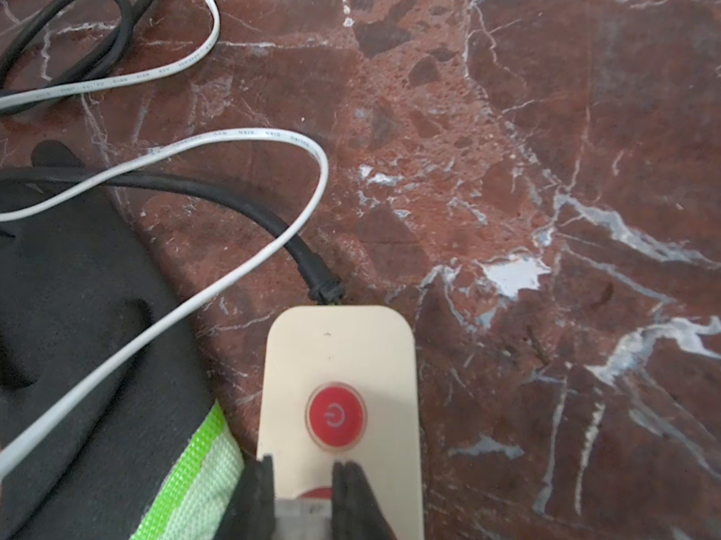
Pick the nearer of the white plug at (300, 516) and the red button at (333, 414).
white plug
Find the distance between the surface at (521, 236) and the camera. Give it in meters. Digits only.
0.173
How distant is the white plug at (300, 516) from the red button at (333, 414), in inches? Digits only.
2.0
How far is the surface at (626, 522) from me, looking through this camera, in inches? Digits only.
5.6
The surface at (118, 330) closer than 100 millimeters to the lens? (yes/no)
No.
